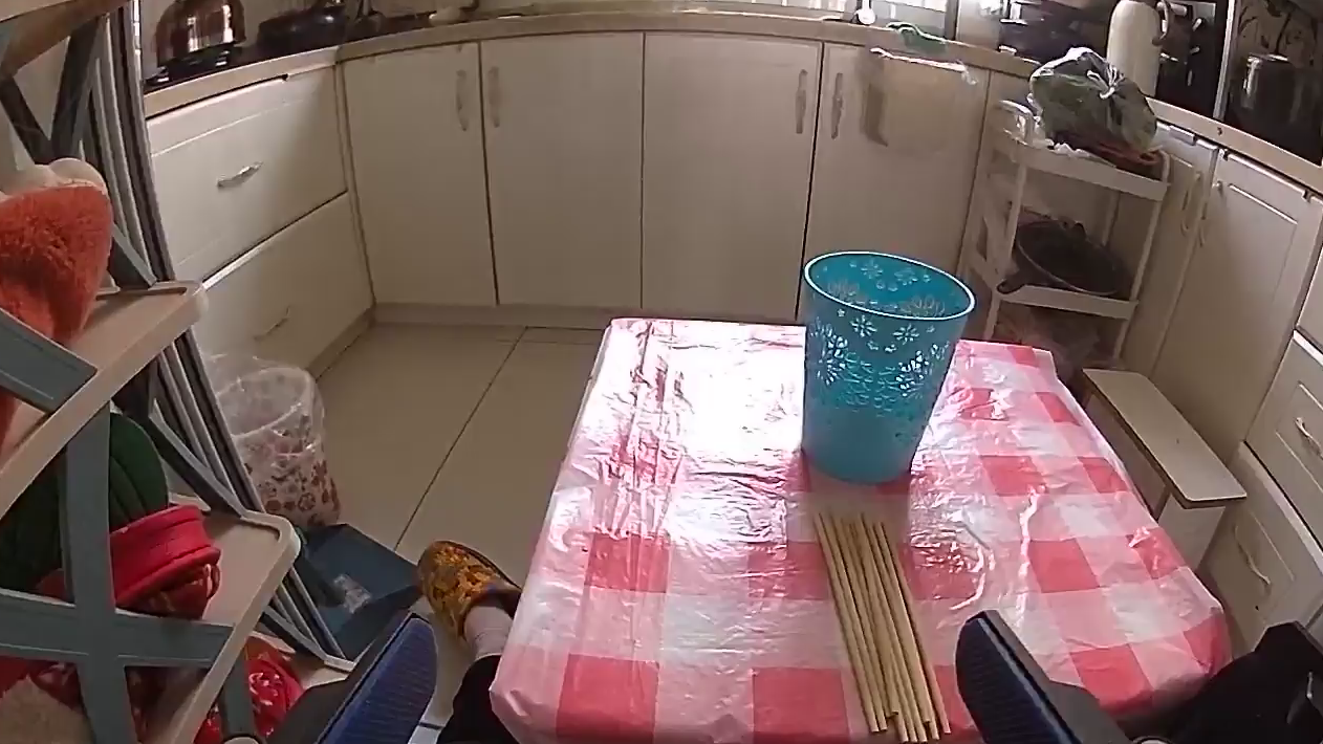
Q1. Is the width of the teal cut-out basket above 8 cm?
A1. Yes.

